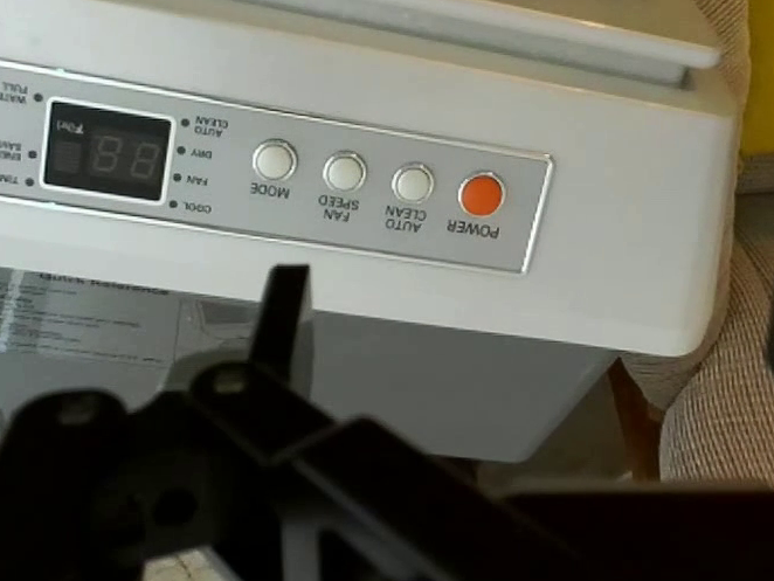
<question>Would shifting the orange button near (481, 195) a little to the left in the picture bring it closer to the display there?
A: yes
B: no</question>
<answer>A</answer>
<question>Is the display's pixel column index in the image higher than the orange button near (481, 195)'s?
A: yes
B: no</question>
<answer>B</answer>
